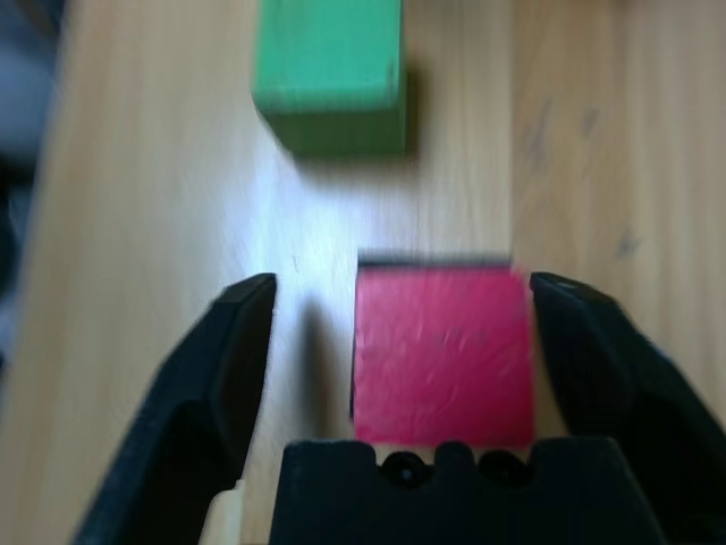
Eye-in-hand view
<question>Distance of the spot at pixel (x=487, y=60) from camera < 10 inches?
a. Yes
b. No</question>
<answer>a</answer>
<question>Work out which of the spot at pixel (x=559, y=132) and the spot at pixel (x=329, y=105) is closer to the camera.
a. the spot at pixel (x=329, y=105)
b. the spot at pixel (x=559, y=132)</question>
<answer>a</answer>
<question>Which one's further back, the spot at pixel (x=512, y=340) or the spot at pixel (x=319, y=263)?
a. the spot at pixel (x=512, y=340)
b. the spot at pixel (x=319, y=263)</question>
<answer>b</answer>
